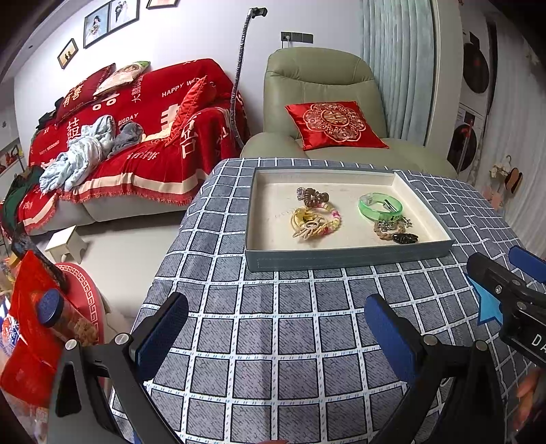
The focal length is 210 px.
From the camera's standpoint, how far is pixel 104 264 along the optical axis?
939mm

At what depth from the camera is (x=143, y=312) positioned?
0.613ft

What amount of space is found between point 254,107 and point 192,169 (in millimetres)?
951

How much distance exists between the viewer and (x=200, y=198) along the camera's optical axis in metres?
0.352

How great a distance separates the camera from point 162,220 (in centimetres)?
120.1

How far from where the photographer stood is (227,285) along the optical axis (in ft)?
0.747

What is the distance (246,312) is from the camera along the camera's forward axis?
0.657 feet

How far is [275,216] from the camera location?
31.0cm

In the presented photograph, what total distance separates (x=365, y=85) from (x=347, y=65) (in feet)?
0.576

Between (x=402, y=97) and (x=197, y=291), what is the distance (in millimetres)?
1448

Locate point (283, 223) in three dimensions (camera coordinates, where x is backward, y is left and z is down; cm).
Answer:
(-29.8, -1.2, -1.5)

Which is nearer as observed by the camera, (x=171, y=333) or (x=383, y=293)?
(x=171, y=333)

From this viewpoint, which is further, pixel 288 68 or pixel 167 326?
pixel 288 68

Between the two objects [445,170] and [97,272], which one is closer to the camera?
[445,170]

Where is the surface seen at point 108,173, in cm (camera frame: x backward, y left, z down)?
(-81.9, 88.4, -31.6)

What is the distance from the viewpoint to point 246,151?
72.3cm

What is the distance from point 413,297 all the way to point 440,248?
9.1 cm

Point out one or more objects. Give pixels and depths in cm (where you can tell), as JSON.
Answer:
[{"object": "green armchair", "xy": [320, 85], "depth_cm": 101.7}, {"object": "shallow grey-blue tray", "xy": [347, 261], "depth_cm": 23.0}, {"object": "brown coil hair tie", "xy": [315, 198]}, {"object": "black hair clip", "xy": [405, 238], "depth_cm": 25.6}, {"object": "grey-blue checked cloth", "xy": [293, 341], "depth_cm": 17.6}, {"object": "green bangle", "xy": [381, 206]}]
